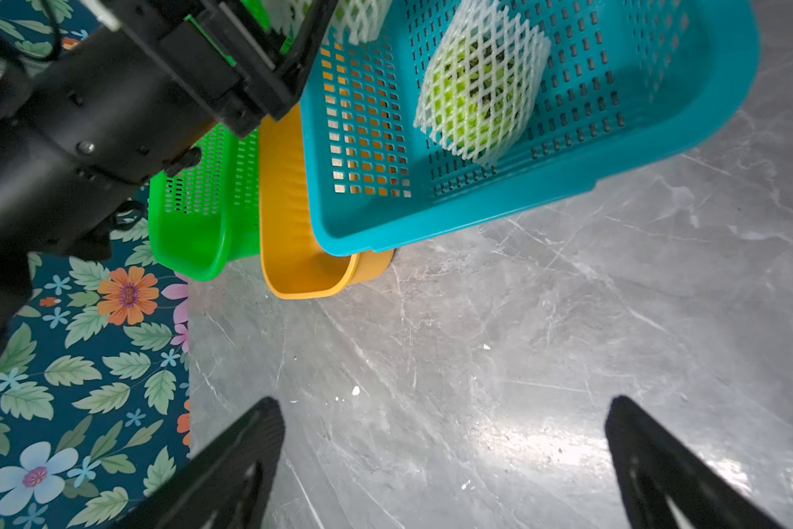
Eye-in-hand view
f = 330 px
For the fingers to line up with the blue basket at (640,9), the hand should shift 119 mm right.
In the tool frame, the up-or-down offset from the tool line to the blue basket is 108 mm up.
The range from the camera to the blue basket is 193 mm.
